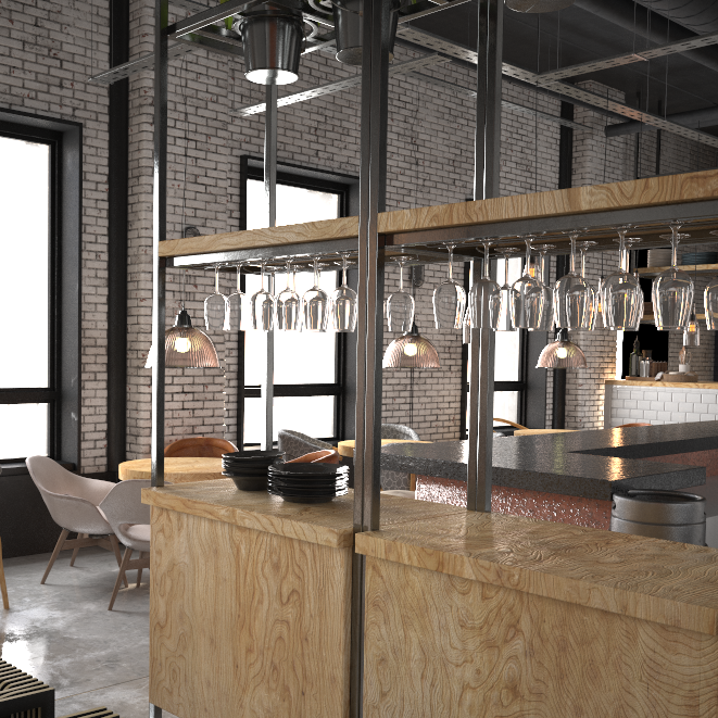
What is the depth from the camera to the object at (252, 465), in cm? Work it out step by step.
Opposite edges: (221, 467), (282, 462)
True size across the line of sight ≈ 24.8 cm
Apparent size = √((282 − 221)² + (467 − 462)²) = 61 px
Focal length ≈ 960 px
Distance = focal length × true size ÷ apparent size = 960 × 24.8 ÷ 61 = 390.3 cm
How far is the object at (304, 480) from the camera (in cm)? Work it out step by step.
Opposite edges: (269, 479), (348, 479)
True size across the line of sight ≈ 30.0 cm
Apparent size = 348 − 269 = 79 px
Distance = focal length × true size ÷ apparent size = 960 × 30.0 ÷ 79 = 364.6 cm
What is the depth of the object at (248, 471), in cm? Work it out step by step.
Opposite edges: (223, 472), (268, 471)
True size across the line of sight ≈ 18.4 cm
Apparent size = √((268 − 223)² + (472 − 471)²) = 45 px
Distance = focal length × true size ÷ apparent size = 960 × 18.4 ÷ 45 = 392.5 cm
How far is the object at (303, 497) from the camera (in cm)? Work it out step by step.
Opposite edges: (269, 493), (335, 495)
True size across the line of sight ≈ 25.2 cm
Apparent size = √((335 − 269)² + (495 − 493)²) = 66 px
Distance = focal length × true size ÷ apparent size = 960 × 25.2 ÷ 66 = 366.5 cm
